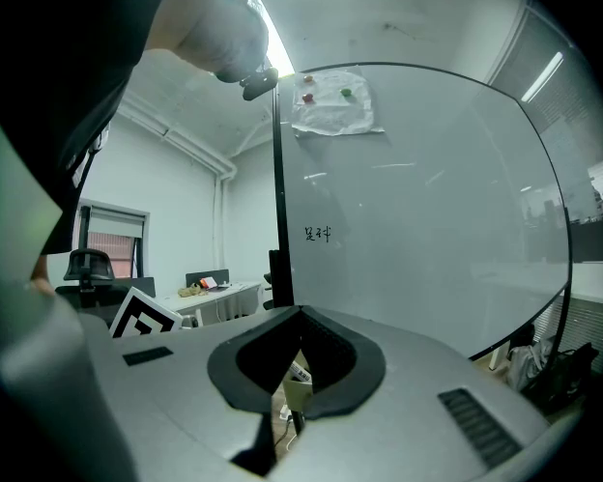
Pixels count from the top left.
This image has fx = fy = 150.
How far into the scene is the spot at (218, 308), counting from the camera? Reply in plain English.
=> The camera depth at the spot at (218, 308) is 2104 millimeters.
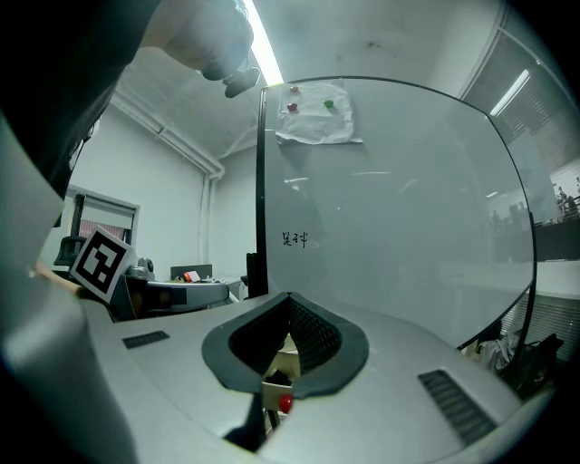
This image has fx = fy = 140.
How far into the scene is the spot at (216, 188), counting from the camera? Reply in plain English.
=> The camera depth at the spot at (216, 188) is 2687 millimeters.
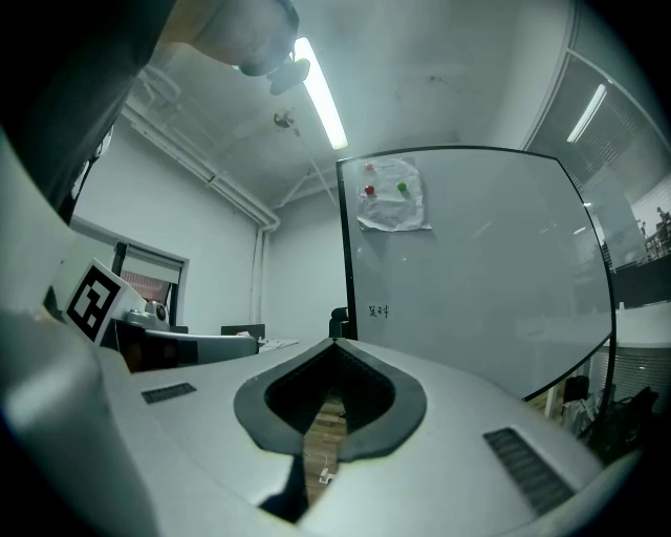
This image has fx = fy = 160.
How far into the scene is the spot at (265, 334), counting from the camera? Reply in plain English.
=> The camera depth at the spot at (265, 334) is 2541 millimeters.
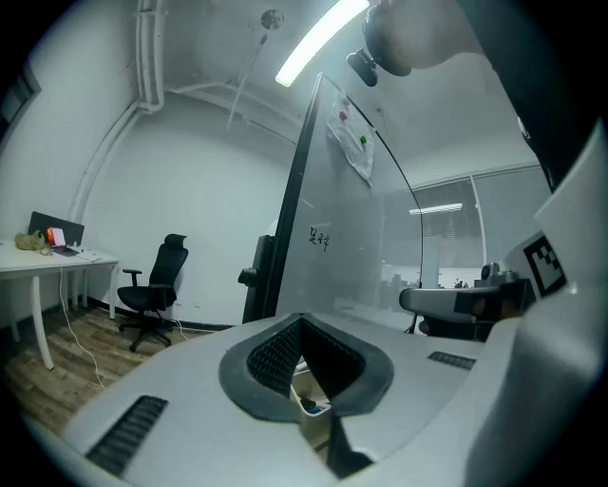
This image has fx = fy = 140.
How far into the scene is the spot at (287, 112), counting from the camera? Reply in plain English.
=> The camera depth at the spot at (287, 112) is 1881 millimeters.
